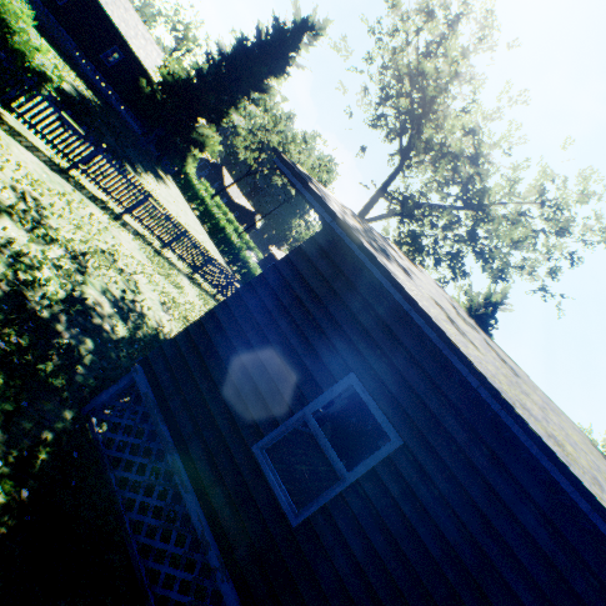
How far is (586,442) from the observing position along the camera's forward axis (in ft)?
22.9

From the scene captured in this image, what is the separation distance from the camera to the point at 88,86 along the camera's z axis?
3029 centimetres

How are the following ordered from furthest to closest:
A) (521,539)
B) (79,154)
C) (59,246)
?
(79,154), (59,246), (521,539)

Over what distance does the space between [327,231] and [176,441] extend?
3.59 metres

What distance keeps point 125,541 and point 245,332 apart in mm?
2971

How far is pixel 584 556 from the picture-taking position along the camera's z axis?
3.85 metres

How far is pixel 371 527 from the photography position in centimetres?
446

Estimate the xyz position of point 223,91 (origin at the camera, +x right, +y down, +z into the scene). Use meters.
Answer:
(-7.17, -19.22, 35.91)

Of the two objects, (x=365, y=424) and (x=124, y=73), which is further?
(x=124, y=73)

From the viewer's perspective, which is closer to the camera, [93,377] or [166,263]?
[93,377]

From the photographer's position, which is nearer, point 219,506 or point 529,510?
point 529,510

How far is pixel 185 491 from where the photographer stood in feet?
16.7

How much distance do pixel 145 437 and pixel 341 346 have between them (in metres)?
3.02

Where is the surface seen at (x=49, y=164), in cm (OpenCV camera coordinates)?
(-728, -402, 1174)

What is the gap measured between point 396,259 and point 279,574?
4.44 metres

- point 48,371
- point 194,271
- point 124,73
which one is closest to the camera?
point 48,371

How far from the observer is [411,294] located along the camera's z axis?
13.3ft

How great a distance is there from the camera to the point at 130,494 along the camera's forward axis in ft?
18.0

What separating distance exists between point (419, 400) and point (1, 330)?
5.63m

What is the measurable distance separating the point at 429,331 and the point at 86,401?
531 cm

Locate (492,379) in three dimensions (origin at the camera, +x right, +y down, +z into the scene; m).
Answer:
(1.80, 0.71, 3.72)

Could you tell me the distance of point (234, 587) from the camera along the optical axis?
4635 mm

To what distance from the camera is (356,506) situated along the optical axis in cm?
458
